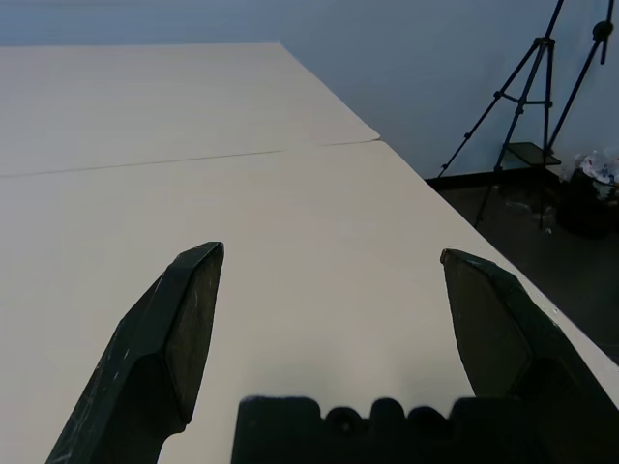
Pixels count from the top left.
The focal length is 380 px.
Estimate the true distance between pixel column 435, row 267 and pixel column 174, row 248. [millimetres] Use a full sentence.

The estimated distance from pixel column 174, row 248 to pixel column 435, row 267 is 186mm.

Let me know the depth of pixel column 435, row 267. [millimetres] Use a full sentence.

Pixel column 435, row 267 has a depth from the camera of 257mm.

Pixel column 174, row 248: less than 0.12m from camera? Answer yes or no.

no

